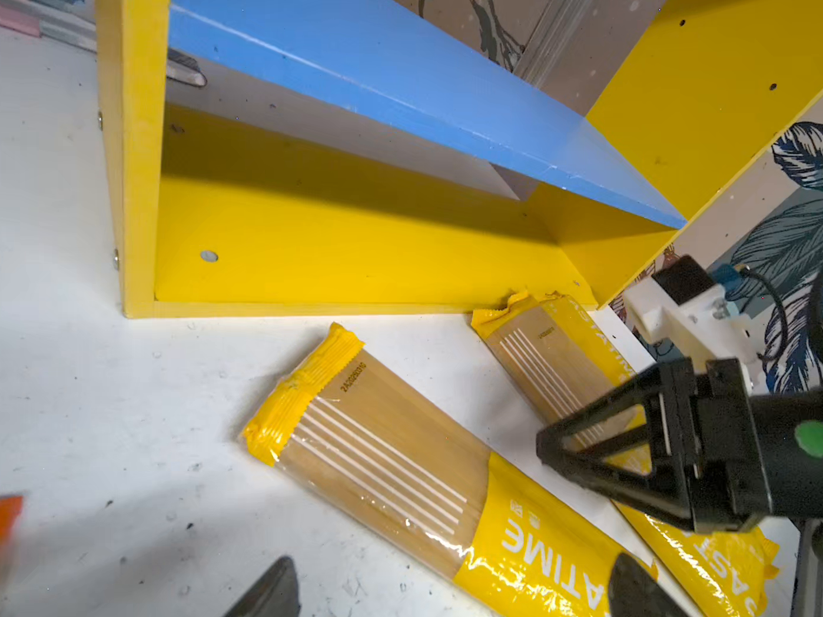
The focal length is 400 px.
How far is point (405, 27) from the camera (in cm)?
29.5
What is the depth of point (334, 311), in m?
0.282
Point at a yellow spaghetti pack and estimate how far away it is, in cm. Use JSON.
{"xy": [345, 428], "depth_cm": 20.8}
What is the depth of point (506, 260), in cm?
45.9
